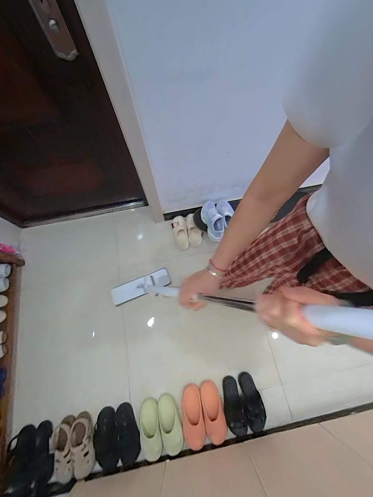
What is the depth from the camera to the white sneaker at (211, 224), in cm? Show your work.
Opposite edges: (205, 202), (220, 239)
True size parallel to the image plane ≈ 23.8 cm
Size in pixels = √((220 − 205)² + (239 − 202)²) = 40 px
Focal length ≈ 200 px
Depth = focal length × true size ÷ size in pixels = 200 × 23.8 ÷ 40 = 119.0 cm
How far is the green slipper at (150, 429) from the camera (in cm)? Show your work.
Opposite edges: (145, 398), (154, 462)
True size parallel to the image plane ≈ 31.2 cm
Size in pixels = √((154 − 145)² + (462 − 398)²) = 65 px
Depth = focal length × true size ÷ size in pixels = 200 × 31.2 ÷ 65 = 96.0 cm
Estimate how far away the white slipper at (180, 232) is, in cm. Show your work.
Opposite edges: (177, 216), (183, 250)
True size parallel to the image plane ≈ 22.3 cm
Size in pixels = √((183 − 177)² + (250 − 216)²) = 35 px
Depth = focal length × true size ÷ size in pixels = 200 × 22.3 ÷ 35 = 127.4 cm
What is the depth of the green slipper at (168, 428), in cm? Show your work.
Opposite edges: (165, 393), (176, 455)
True size parallel to the image plane ≈ 30.8 cm
Size in pixels = √((176 − 165)² + (455 − 393)²) = 63 px
Depth = focal length × true size ÷ size in pixels = 200 × 30.8 ÷ 63 = 97.8 cm
